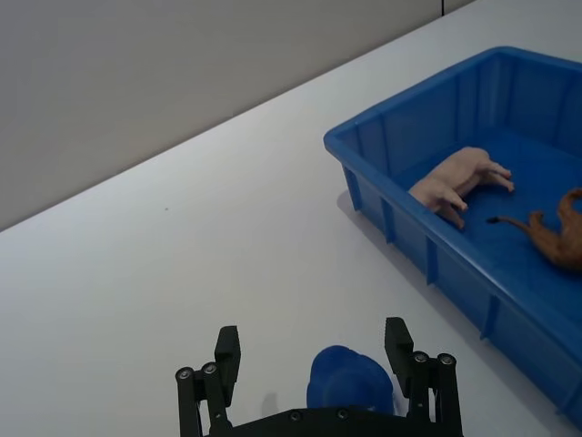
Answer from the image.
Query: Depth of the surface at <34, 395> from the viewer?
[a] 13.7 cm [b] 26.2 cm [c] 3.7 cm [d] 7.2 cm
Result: [b] 26.2 cm
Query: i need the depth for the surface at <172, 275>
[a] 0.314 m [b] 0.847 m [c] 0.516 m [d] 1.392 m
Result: [a] 0.314 m
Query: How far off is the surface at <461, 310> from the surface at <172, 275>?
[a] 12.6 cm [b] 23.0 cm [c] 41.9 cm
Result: [b] 23.0 cm
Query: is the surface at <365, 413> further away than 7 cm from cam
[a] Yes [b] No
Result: [a] Yes
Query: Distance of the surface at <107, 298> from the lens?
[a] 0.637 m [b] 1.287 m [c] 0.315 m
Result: [c] 0.315 m
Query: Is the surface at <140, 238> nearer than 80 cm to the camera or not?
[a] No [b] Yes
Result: [b] Yes
